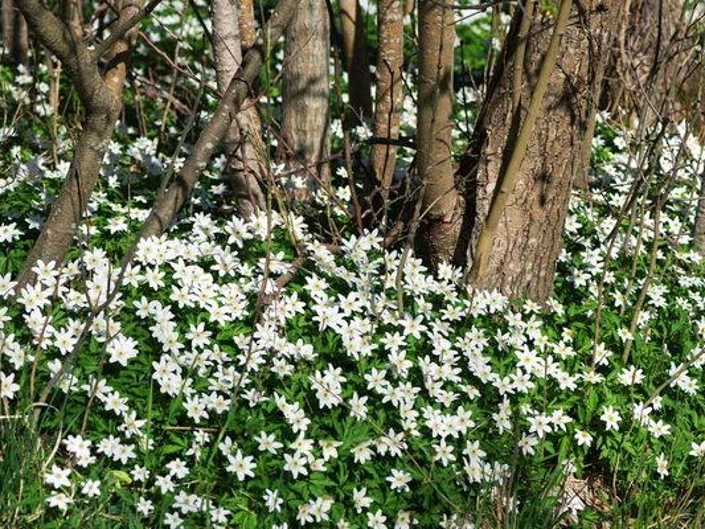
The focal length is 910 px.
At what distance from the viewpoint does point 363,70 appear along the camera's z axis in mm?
4933

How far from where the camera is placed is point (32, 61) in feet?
19.8

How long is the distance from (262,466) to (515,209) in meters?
1.50

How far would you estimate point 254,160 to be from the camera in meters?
3.93

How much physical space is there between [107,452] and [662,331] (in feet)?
7.63

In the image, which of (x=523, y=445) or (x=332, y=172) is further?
(x=332, y=172)

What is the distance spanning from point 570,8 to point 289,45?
146 cm

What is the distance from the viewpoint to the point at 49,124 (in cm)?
488

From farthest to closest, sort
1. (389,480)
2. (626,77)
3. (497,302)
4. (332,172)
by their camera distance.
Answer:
(626,77) → (332,172) → (497,302) → (389,480)

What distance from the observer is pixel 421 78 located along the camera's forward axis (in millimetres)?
3549

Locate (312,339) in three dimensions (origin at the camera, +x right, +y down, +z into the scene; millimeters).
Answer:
(-146, 274, 3348)

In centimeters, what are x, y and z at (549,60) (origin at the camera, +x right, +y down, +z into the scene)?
(72, -74, 330)

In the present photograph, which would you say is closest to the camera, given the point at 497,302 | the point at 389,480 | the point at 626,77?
the point at 389,480

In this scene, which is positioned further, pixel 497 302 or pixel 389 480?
pixel 497 302

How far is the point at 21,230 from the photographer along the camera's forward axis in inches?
155

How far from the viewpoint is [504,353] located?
3498mm

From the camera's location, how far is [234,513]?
9.50ft

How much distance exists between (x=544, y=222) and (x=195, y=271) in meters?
1.43

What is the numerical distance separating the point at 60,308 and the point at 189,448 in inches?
30.0

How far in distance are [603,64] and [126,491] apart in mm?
2394

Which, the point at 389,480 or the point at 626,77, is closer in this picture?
the point at 389,480

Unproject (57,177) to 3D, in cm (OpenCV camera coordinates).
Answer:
(-137, -40, 425)

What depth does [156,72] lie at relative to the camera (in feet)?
20.1
